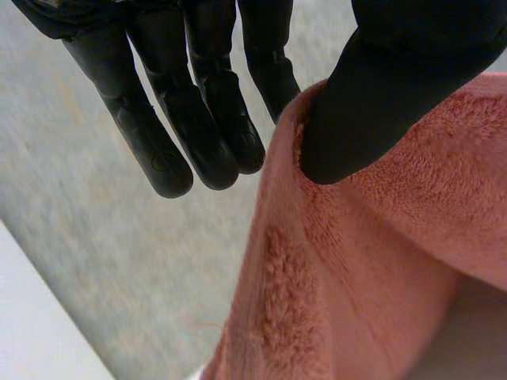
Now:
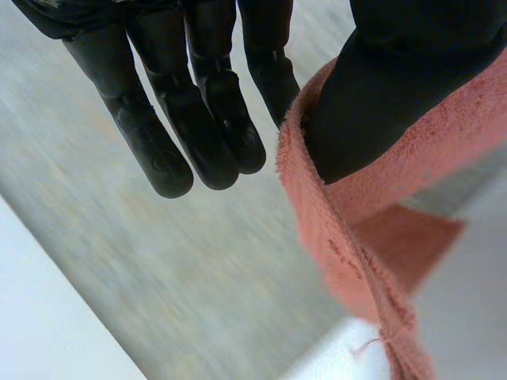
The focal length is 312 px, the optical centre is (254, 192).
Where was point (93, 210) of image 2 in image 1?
[56, 190]
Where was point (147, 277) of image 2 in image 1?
[103, 257]
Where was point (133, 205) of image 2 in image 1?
[96, 190]
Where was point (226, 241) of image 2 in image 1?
[178, 232]
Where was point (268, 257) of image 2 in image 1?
[214, 250]
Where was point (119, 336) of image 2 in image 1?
[70, 308]
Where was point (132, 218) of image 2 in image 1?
[94, 202]
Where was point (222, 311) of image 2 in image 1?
[168, 293]
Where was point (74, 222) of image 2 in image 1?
[36, 199]
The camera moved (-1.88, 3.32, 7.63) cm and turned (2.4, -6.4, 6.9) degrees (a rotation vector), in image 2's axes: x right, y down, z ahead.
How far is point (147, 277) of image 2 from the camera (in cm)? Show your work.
In image 1: (103, 257)
Lens distortion: small
Without the rotation = (103, 257) rotated by (-2.4, 6.4, -6.9) degrees = (152, 283)
Disparity in y = 283 - 277 = 6 px, too small to triangulate
Depth by eye ≈ 56.5 cm
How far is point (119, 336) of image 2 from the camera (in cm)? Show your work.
In image 1: (70, 308)
Lens distortion: small
Without the rotation = (70, 308) rotated by (-2.4, 6.4, -6.9) degrees = (127, 335)
Disparity in x = 127 - 119 = 8 px, too small to triangulate
Depth by eye ≈ 55.3 cm
